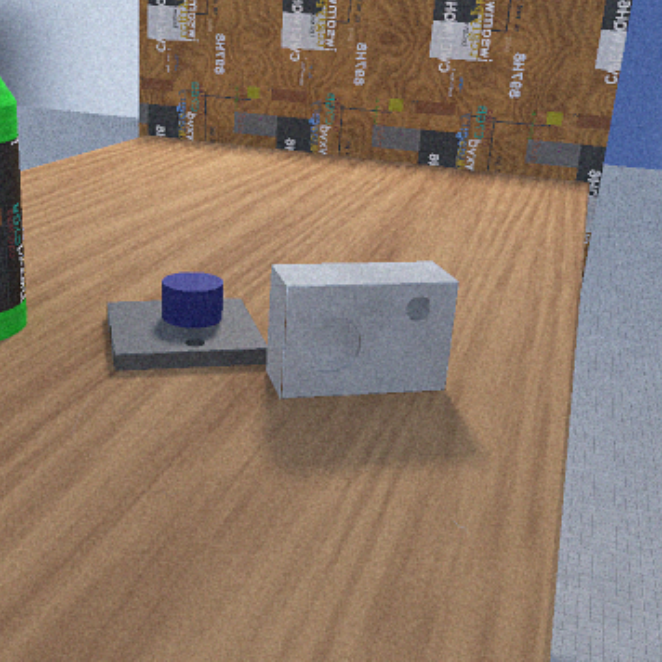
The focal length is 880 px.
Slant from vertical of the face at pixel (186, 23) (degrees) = 0 degrees
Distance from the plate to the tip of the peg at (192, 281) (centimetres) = 2.0 cm
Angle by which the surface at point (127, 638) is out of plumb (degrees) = 90 degrees
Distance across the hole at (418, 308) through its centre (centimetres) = 1.2 cm
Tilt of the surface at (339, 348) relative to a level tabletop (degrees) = 90 degrees
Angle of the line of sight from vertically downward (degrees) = 69 degrees
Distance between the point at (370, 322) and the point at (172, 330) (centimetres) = 11.0 cm
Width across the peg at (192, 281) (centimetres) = 3.2 cm
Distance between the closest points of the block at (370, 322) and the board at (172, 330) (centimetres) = 0.8 cm
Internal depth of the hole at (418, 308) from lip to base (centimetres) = 0.5 cm
